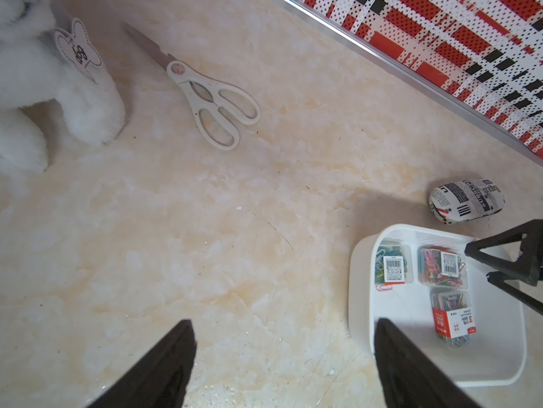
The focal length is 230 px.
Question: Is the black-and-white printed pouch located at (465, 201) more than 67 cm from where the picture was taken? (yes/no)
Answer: No.

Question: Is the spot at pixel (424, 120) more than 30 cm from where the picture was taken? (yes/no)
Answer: Yes.

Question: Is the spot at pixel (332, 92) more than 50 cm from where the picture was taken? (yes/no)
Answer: No.

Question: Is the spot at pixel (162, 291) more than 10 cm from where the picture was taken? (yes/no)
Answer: Yes.

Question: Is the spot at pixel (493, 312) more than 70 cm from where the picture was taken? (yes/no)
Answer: No.

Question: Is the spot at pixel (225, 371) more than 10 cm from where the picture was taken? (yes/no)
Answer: Yes.

